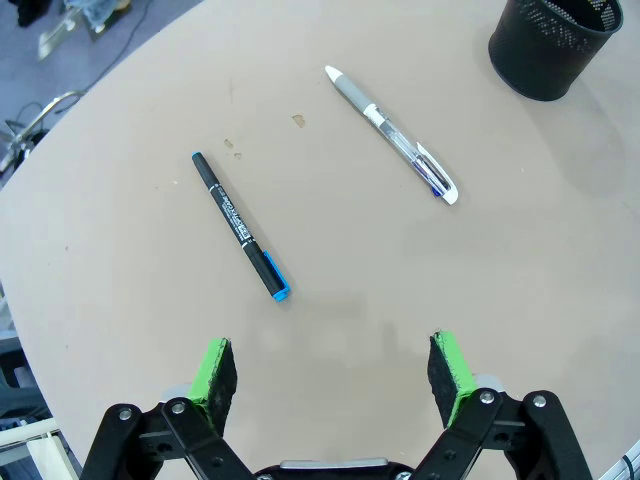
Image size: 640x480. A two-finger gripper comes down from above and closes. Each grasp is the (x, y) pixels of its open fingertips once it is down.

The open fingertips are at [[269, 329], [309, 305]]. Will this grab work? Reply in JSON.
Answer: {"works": false, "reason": "misses"}

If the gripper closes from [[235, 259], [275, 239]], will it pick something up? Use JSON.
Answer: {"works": true}

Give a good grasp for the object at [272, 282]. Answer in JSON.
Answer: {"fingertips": [[226, 251], [264, 217]]}

